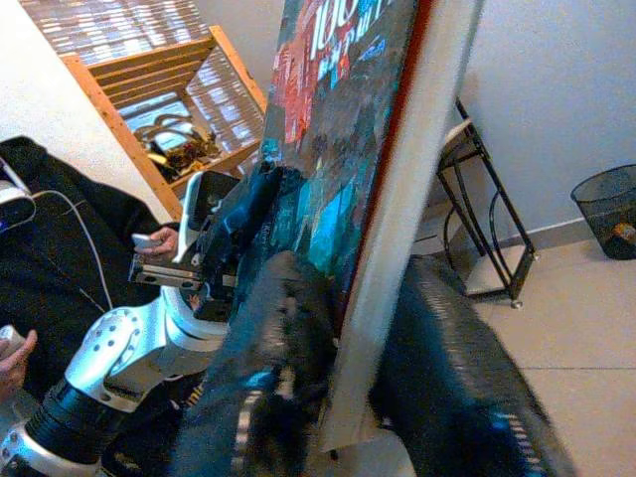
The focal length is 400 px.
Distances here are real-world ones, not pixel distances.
how far between the spot at pixel (450, 52) and the spot at pixel (444, 24)
0.004 m.

Tell me the distance between the camera and the spot at pixel (400, 285).
0.068 m.

closest to cam between the spot at pixel (194, 335) and the spot at pixel (385, 284)?
The spot at pixel (385, 284).

Seen from the camera, which is farther off, the spot at pixel (156, 269) or the spot at pixel (444, 24)?
The spot at pixel (156, 269).

